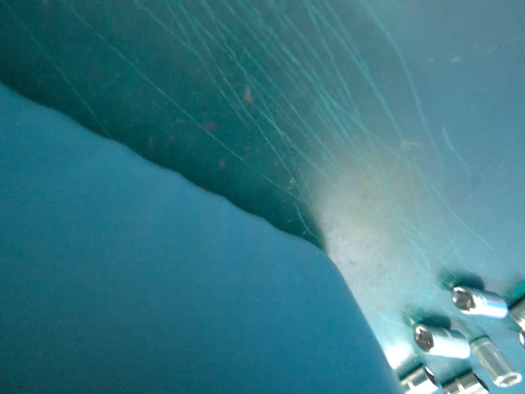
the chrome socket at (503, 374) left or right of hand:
right
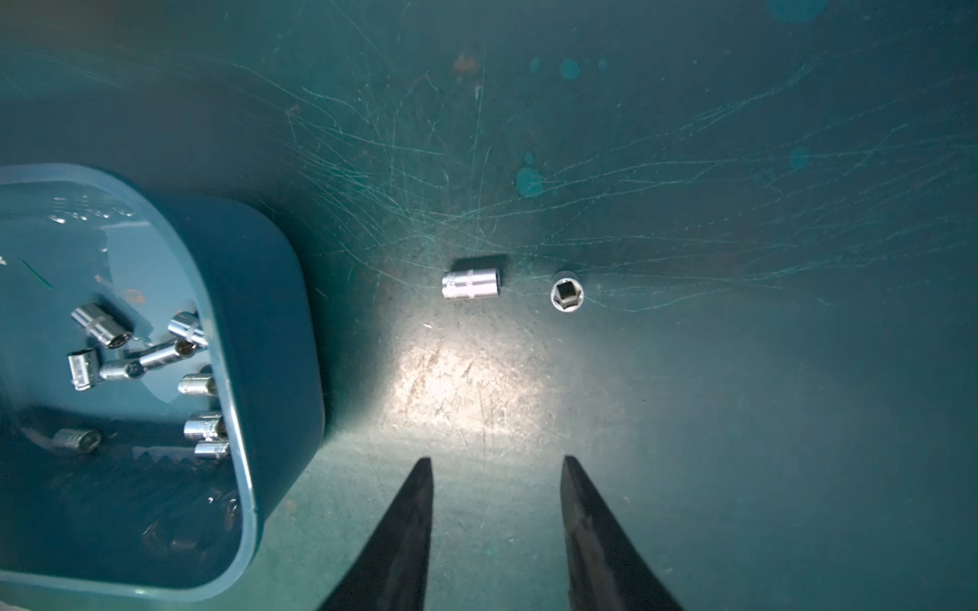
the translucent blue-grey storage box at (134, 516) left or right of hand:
left
